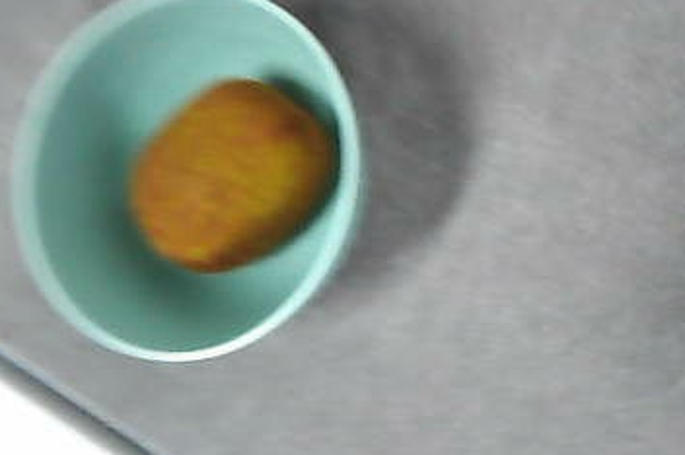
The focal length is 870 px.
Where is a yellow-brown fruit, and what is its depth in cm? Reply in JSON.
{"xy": [232, 174], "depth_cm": 28.1}
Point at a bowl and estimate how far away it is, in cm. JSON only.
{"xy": [71, 242], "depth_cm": 30.4}
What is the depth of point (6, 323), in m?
0.366
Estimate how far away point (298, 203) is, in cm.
28.6
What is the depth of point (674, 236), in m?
0.275
